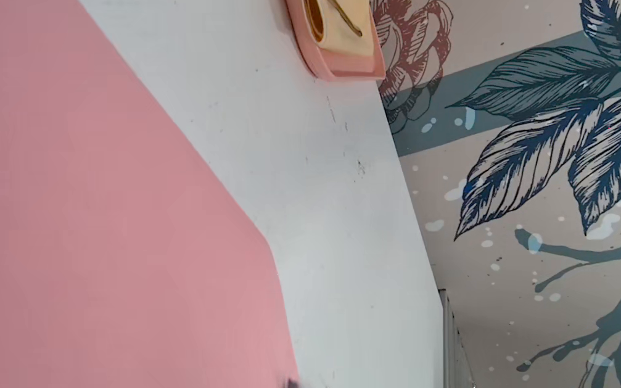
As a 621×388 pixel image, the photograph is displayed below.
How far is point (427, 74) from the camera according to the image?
56.8 cm

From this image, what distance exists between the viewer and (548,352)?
0.673m

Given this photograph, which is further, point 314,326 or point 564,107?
point 564,107

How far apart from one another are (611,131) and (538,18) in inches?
6.28

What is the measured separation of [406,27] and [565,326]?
0.471m

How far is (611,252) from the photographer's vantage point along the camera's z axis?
591 millimetres

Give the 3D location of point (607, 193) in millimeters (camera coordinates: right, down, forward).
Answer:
(380, -2, 564)

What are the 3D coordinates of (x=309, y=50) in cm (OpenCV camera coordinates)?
(-0.2, -9.2, 28.0)

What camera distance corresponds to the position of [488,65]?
1.783 feet

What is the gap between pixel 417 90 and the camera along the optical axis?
22.76 inches

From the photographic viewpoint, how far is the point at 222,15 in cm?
19.8

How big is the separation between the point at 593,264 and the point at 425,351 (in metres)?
0.313

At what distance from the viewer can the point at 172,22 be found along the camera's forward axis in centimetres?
15.7

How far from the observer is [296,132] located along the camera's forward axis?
0.836 ft

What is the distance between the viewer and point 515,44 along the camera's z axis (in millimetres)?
526

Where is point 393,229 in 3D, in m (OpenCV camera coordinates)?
(0.085, 0.034, 0.443)

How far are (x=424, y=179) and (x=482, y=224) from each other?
10.2 cm

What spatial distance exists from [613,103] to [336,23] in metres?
0.370

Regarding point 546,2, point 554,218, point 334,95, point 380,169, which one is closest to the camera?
point 334,95

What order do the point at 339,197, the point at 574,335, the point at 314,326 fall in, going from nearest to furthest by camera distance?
the point at 314,326 < the point at 339,197 < the point at 574,335

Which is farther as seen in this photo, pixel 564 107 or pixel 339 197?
pixel 564 107

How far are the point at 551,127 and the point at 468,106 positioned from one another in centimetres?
10.2

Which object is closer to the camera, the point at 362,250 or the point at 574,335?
the point at 362,250
